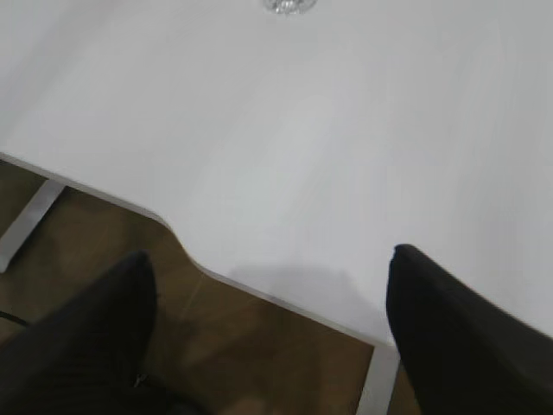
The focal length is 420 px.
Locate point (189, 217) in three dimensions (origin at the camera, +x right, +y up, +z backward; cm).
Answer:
(-6.5, -1.9, -30.9)

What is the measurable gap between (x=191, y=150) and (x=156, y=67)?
0.095 metres

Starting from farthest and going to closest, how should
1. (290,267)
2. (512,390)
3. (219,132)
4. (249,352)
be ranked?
(249,352) > (219,132) > (290,267) > (512,390)

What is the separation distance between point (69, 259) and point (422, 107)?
99.9 centimetres

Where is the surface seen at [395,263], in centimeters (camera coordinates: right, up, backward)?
(3.1, -1.9, -11.4)

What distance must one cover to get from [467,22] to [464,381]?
15.95 inches

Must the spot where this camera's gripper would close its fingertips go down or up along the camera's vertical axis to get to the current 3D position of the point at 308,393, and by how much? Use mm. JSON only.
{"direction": "down", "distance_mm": 404}

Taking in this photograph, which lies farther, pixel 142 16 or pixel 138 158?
pixel 142 16

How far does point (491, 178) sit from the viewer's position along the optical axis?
32.6cm

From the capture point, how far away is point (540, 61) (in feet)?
1.250

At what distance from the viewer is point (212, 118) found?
1.153 feet

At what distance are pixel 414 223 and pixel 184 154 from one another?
0.183 meters

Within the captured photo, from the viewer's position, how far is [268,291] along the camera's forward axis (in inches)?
11.22

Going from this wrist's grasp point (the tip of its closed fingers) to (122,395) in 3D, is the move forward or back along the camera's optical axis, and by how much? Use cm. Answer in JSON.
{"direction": "back", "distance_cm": 2.3}

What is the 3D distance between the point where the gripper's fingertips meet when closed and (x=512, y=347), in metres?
0.064

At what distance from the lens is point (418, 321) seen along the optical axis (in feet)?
0.330

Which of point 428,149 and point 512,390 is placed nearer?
point 512,390

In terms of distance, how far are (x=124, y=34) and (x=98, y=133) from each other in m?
0.111

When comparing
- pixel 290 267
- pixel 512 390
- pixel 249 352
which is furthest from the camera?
pixel 249 352

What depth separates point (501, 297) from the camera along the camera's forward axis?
0.933 feet

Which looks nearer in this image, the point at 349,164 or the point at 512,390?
the point at 512,390

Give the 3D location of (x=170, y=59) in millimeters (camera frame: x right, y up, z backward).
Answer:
(-96, 119, -381)

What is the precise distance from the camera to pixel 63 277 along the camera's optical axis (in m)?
1.056

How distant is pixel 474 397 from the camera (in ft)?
0.247

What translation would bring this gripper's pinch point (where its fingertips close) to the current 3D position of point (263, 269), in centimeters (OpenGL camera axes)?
(-0.9, -2.8, -17.1)

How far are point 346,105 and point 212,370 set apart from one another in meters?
0.770

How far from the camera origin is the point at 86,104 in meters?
0.356
